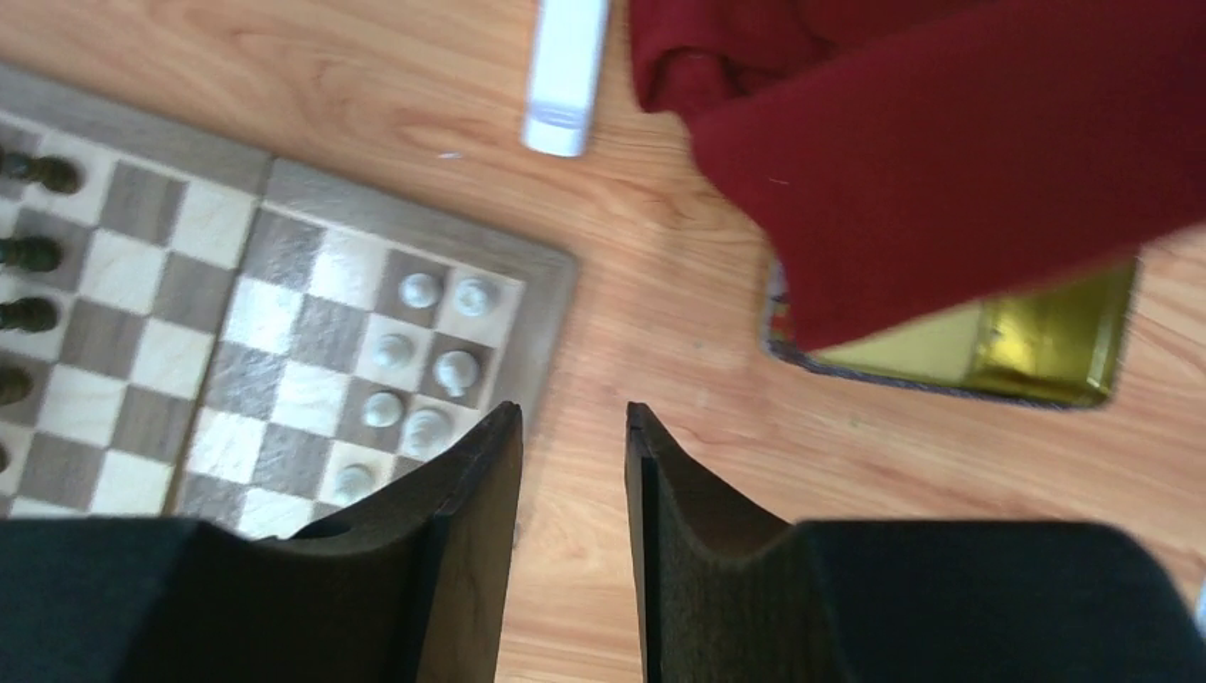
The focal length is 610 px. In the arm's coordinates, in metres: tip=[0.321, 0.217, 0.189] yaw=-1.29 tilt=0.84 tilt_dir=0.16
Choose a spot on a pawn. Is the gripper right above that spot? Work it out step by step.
Pawn: at (27, 313)
Spot straight below the gripper: (544, 367)
Offset right in the picture ≈ -0.215 m
Offset up in the picture ≈ 0.024 m
Picture right, in the arm's axes = (cos(yaw), sin(yaw)) = (cos(-1.29), sin(-1.29)) = (0.277, -0.961)
Picture up, in the arm's axes = (-sin(yaw), cos(yaw)) = (0.961, 0.277)
Move = offset right · picture right + offset up · picture up = -0.215 · (0.277, -0.961) + 0.024 · (0.961, 0.277) = (-0.036, 0.213) m
Target = tip + move = (0.321, 0.217) + (-0.036, 0.213) = (0.285, 0.430) m
Length of the move = √((-0.036)² + 0.213²) = 0.216 m
Lined up (within 0.02 m)? 0.216 ≥ 0.02, so no
